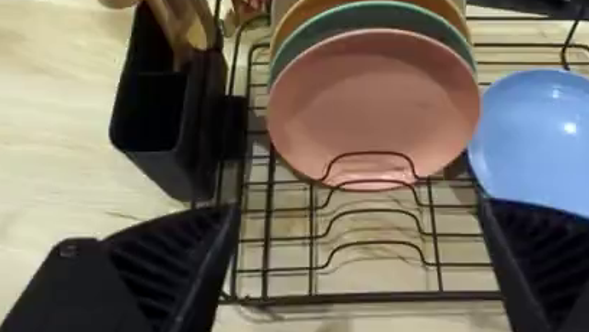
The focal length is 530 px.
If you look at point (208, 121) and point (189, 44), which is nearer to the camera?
point (189, 44)

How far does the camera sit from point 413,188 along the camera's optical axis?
19.28 inches

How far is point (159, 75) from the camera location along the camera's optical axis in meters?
0.425

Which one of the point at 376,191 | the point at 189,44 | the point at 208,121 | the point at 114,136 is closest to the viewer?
the point at 189,44

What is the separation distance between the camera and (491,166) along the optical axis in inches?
18.68

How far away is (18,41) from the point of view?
1.979 feet

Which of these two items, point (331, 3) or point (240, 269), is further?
point (240, 269)

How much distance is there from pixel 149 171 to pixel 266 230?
4.79 inches

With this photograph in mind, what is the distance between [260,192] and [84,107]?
20.6 centimetres

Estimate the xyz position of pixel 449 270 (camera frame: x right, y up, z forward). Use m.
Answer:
(0.137, -0.093, 0.455)

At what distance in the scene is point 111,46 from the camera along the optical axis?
592mm

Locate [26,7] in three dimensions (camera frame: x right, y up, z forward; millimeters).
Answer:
(-298, 178, 626)

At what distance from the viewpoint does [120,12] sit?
615mm

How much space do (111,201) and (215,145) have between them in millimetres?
119

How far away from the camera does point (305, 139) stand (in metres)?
0.464

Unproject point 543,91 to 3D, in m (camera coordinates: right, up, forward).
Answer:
(0.245, 0.074, 0.498)

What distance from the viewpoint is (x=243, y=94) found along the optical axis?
555 millimetres

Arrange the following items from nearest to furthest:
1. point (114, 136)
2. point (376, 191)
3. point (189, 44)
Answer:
point (189, 44), point (114, 136), point (376, 191)

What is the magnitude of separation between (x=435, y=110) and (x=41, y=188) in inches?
14.50

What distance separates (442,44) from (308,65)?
102 mm

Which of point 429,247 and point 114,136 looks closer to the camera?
point 114,136

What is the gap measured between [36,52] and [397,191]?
411mm

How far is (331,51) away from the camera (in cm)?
38.9
